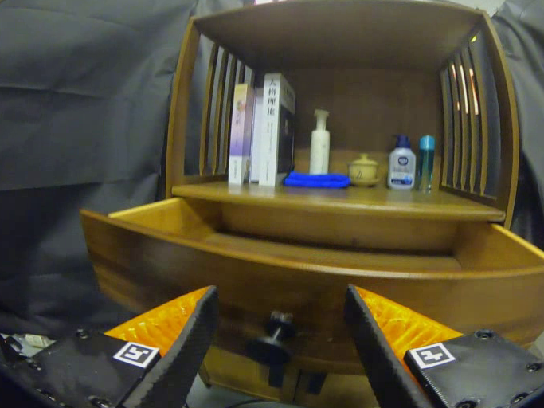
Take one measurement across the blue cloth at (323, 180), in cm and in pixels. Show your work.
True span ≈ 13.5 cm
Edge pixels: (285, 178), (350, 182)
Span in the image = √((350 − 285)² + (182 − 178)²) = 65 px
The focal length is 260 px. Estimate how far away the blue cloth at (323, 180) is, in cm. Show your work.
Depth = focal length × true span / span in the image = 260 × 13.5 / 65 = 54.0 cm
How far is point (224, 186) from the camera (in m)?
0.49
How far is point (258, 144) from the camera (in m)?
0.55
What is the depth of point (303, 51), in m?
0.56
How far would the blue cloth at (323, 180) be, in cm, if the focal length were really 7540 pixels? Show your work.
Depth = focal length × true span / span in the image = 7540 × 13.5 / 65 = 1566.0 cm
